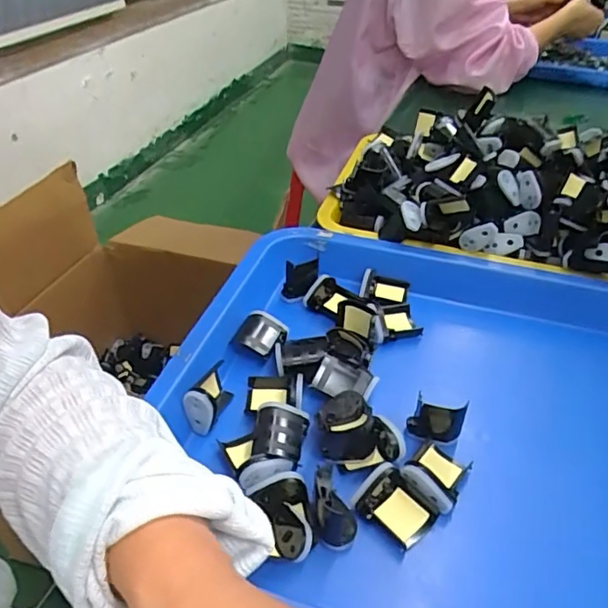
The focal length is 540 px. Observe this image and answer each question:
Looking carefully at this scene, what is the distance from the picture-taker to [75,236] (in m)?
1.08

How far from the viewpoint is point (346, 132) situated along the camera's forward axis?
46.27 inches

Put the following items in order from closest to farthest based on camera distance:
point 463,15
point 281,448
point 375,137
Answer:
point 281,448
point 375,137
point 463,15

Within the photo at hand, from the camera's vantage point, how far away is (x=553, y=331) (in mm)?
463

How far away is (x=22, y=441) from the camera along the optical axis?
26.8 cm

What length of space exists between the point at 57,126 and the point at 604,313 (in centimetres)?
186.0

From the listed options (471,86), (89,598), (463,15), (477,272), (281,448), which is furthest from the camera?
(471,86)

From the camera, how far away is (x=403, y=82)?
1006mm

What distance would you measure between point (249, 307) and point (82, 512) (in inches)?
10.22

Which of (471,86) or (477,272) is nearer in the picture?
(477,272)

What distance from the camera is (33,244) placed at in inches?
39.84

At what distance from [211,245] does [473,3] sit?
0.71 metres

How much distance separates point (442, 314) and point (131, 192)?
198.4cm

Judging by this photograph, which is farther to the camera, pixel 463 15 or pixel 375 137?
pixel 463 15

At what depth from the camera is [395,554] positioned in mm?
313

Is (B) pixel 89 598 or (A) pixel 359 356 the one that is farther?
(A) pixel 359 356

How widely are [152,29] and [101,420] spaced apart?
236.1cm

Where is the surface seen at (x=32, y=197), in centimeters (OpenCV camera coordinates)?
(-50.2, -19.7, 100.1)

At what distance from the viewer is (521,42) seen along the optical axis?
2.885 feet

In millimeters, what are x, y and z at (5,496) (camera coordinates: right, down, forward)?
(-153, 99, 277)

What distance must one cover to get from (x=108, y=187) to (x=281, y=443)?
200.9cm

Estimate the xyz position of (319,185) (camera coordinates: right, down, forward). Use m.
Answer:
(0.036, -0.279, 1.270)

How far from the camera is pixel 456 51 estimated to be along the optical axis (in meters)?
0.87
